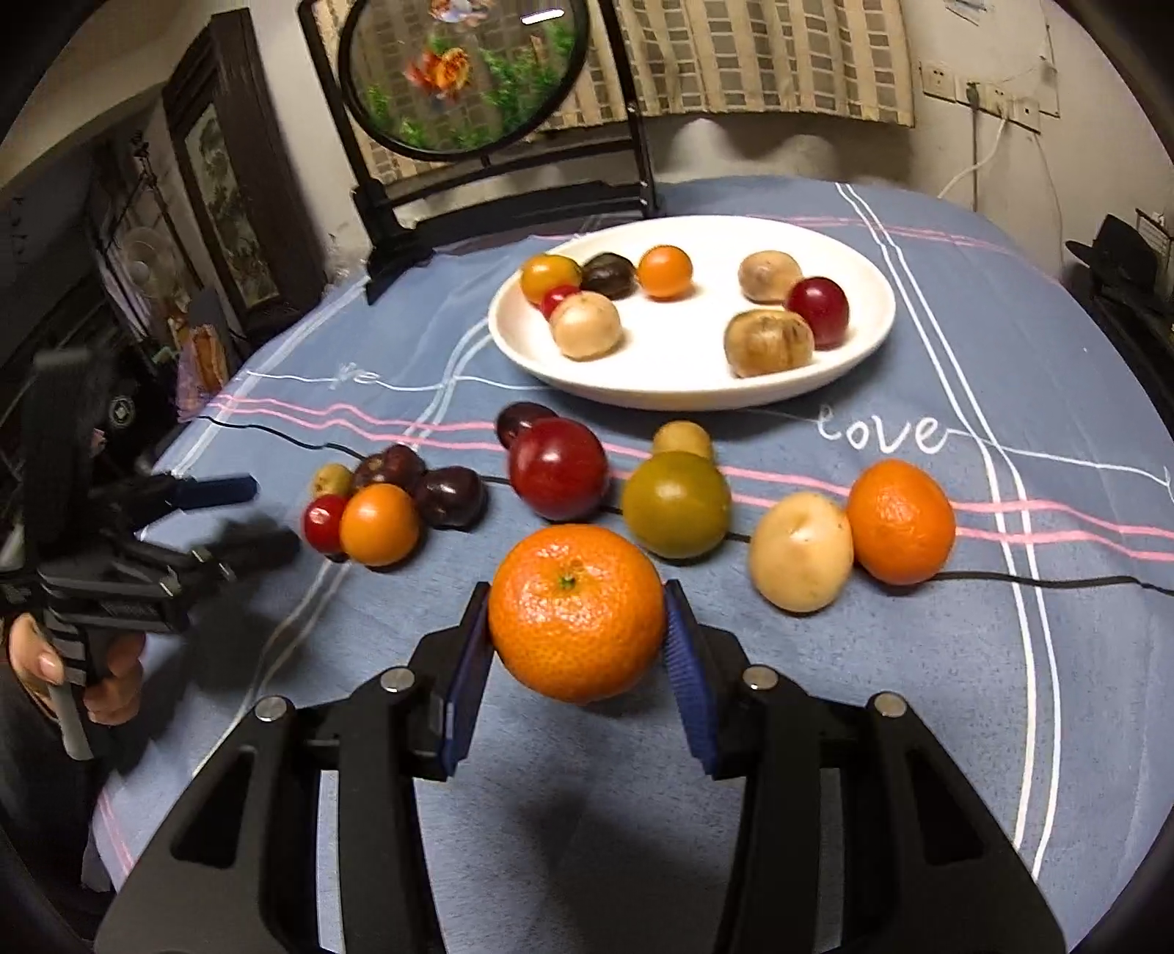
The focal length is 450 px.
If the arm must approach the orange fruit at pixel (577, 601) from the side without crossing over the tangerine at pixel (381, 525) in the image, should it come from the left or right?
Right.
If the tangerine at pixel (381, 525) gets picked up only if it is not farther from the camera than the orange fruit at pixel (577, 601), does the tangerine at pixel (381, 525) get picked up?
No.
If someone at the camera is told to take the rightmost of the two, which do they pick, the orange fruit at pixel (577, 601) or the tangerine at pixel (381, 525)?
The orange fruit.
